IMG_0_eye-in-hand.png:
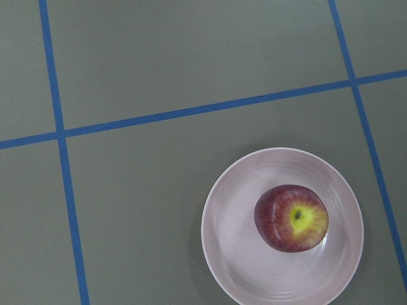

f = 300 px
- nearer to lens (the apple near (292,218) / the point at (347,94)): the apple near (292,218)
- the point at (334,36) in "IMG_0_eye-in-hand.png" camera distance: 42.6 cm
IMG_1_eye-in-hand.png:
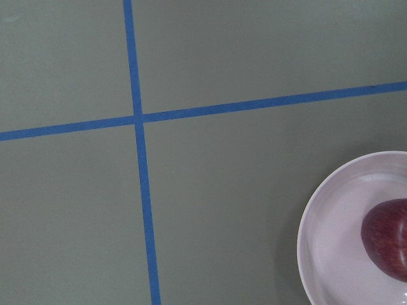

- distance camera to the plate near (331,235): 31.5 cm
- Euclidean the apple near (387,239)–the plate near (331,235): 6.1 cm
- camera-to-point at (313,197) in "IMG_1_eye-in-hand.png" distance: 30.0 cm
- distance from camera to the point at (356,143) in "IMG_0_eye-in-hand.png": 40.4 cm
